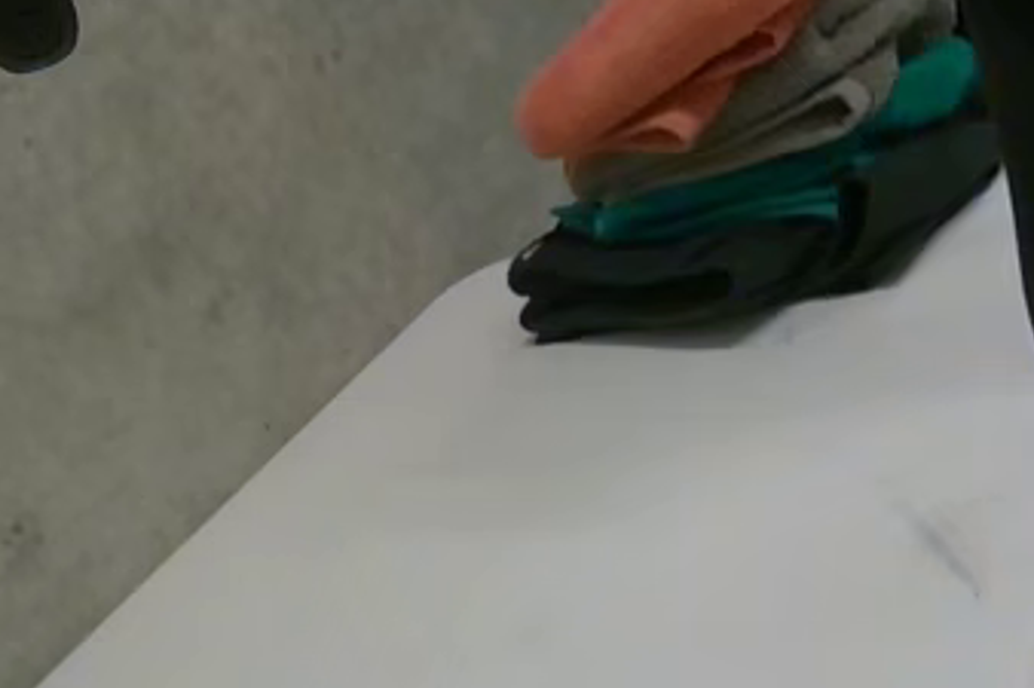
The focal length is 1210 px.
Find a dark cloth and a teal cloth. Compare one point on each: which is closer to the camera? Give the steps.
Dark cloth: at (588, 285), depth ≈ 69.0 cm
Teal cloth: at (934, 87), depth ≈ 62.4 cm
Comparison: 62.4 < 69.0
Closer: teal cloth
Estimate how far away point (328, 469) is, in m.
0.750
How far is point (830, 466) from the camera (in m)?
0.475
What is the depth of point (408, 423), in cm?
75.2
